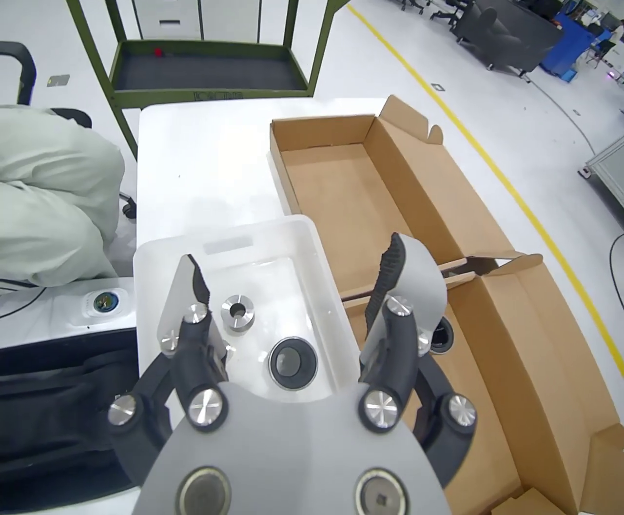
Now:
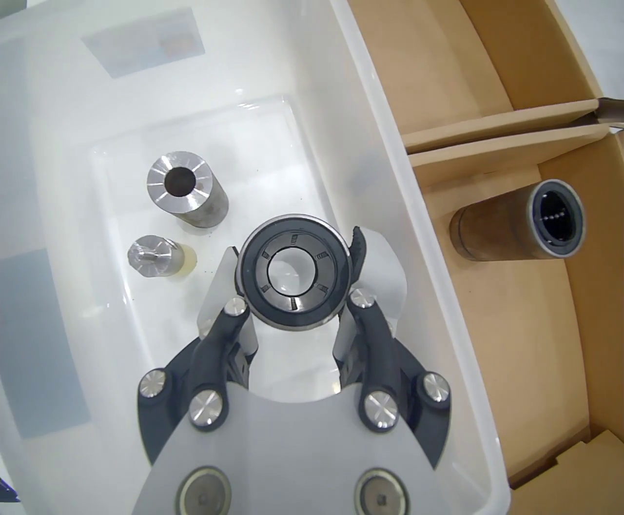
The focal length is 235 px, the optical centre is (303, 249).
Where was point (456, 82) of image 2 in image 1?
[387, 244]
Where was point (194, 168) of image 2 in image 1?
[245, 303]
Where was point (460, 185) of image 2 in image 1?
hidden
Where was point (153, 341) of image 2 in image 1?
hidden
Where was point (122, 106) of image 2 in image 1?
[204, 264]
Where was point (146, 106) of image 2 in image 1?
[216, 263]
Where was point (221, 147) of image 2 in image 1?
[252, 283]
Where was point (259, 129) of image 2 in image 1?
[274, 274]
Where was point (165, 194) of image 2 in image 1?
[229, 316]
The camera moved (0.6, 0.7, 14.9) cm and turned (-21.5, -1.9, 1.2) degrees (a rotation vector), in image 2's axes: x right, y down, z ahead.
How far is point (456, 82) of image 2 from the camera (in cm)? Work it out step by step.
Same point in image 1: (387, 244)
Lens distortion: too large to triangulate
Estimated depth: about 21.4 cm
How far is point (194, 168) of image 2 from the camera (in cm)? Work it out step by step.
Same point in image 1: (245, 303)
Lens distortion: small
With the camera's turn undone = (245, 303) rotated by (21.5, 1.9, -1.2) degrees = (254, 215)
Shift in x = 254 - 194 = 60 px
Pixels from centre = 254 - 303 = -49 px
Depth = (focal length * move right - pixels from centre * move ahead) / shift = (235 * 0.6 - (-49) * 14.9) / 60 = (141 - (-730.1)) / 60 = 871.1 / 60 = 14.5 cm
